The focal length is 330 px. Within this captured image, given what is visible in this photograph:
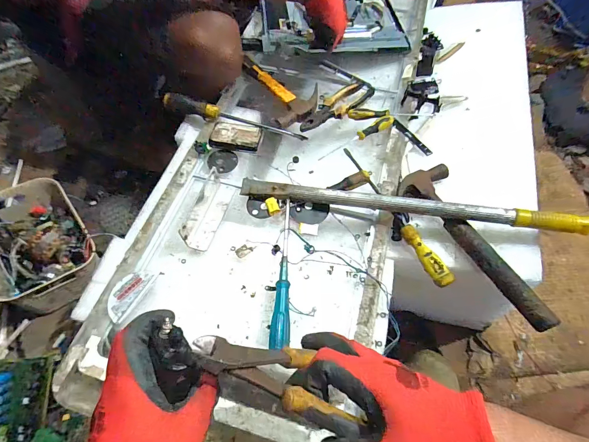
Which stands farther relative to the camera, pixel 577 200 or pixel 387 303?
pixel 577 200

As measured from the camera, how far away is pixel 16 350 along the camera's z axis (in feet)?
2.37

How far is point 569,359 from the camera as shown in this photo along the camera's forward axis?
0.69 meters

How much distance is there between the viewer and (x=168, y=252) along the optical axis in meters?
0.52

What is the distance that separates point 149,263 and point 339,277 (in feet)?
0.98

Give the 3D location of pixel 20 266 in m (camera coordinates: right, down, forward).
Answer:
(-0.585, 0.097, 0.693)

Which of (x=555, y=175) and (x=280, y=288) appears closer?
(x=280, y=288)

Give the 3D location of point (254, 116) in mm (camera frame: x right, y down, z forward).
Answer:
(-84, -223, 692)

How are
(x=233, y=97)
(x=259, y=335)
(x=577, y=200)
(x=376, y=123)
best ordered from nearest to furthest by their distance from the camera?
1. (x=259, y=335)
2. (x=376, y=123)
3. (x=233, y=97)
4. (x=577, y=200)

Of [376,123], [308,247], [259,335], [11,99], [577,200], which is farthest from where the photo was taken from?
[11,99]

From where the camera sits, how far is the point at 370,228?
0.55 m

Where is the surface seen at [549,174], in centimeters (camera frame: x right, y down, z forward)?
(77.4, -14.2, 98.7)

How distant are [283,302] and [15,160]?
1042 mm

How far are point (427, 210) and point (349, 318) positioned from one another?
0.21m

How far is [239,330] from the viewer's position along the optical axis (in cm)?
46.2

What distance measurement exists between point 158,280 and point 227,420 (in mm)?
221

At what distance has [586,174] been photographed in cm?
103.3

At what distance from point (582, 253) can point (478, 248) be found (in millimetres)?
516

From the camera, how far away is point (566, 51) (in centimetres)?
122.8

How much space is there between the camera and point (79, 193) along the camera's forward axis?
93.6cm

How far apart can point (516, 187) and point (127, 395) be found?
635 millimetres

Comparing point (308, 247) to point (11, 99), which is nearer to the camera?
point (308, 247)

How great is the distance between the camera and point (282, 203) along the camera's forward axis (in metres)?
0.57
